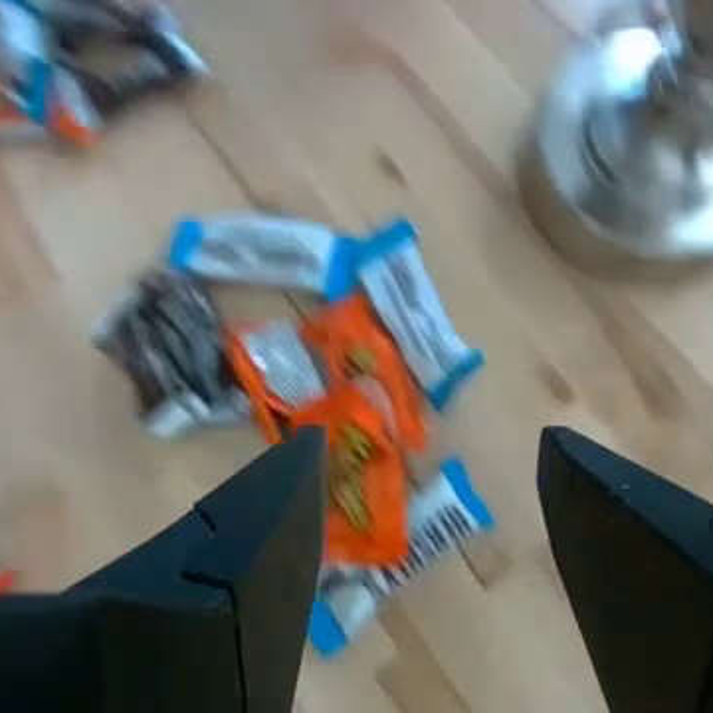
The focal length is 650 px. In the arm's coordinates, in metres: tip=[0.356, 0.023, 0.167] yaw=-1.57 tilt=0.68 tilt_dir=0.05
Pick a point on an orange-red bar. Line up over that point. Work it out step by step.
Orange-red bar: pixel (363, 466)
Going straight down, the gripper lands at: (429, 525)
Gap right in the picture ≈ -0.027 m
Gap up in the picture ≈ 0.023 m
Picture right, in the arm's axes = (cos(yaw), sin(yaw)) = (cos(-1.57), sin(-1.57)) = (0.001, -1.000)
Picture up, in the arm's axes = (-sin(yaw), cos(yaw)) = (1.000, 0.001)
Move = gap right × picture right + gap up × picture up = -0.027 × (0.001, -1.000) + 0.023 × (1.000, 0.001) = (0.023, 0.027) m
Target = tip + move = (0.356, 0.023) + (0.023, 0.027) = (0.379, 0.050) m
Distance to move = √(0.023² + 0.027²) = 0.035 m
Lined up before moving (within 0.02 m)? 0.035 ≥ 0.02, so no
